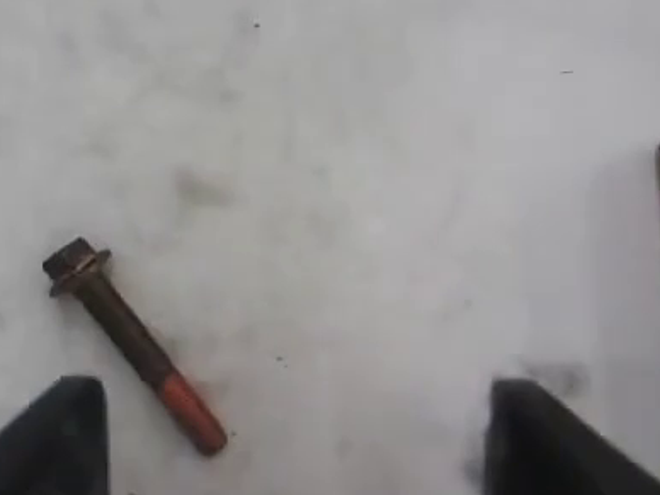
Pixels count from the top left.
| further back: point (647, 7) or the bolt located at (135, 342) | Point (647, 7) |
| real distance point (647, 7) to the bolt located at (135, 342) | 20 centimetres |
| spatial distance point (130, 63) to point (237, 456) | 12 centimetres |
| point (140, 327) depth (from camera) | 24 centimetres |
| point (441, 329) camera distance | 27 centimetres |
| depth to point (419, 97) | 27 centimetres |
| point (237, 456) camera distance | 26 centimetres |
